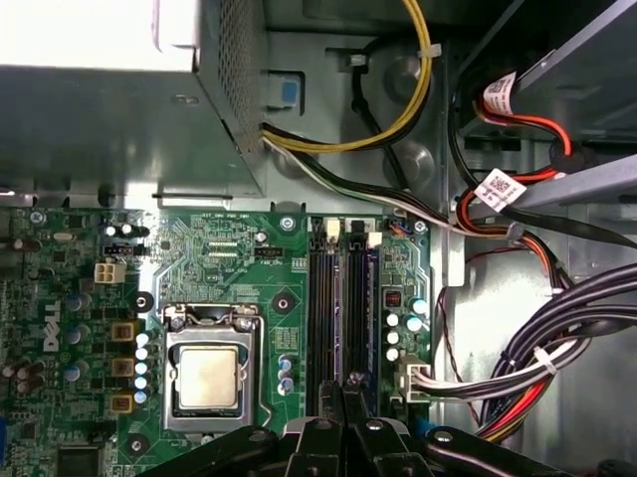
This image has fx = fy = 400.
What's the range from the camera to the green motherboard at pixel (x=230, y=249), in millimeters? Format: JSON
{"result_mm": 214}
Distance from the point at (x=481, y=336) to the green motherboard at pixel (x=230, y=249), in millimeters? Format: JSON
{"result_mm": 155}
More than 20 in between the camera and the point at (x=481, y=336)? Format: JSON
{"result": false}
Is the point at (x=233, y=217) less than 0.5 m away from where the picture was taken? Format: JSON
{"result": true}
